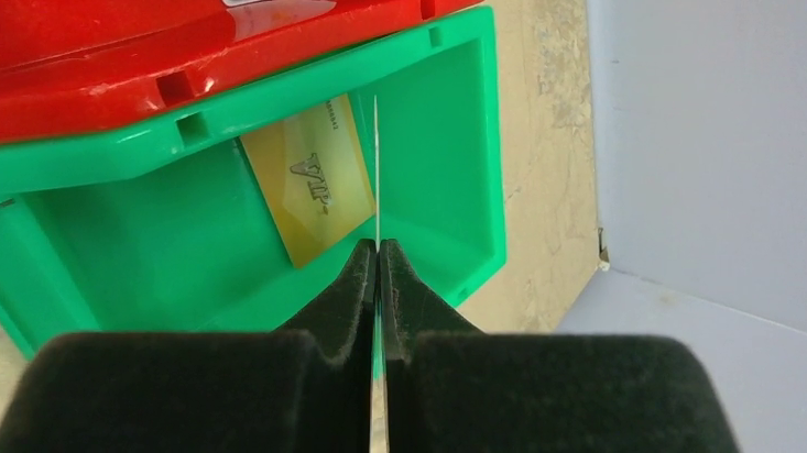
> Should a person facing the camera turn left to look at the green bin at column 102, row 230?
No
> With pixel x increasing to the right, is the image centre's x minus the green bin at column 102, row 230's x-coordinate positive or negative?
Positive
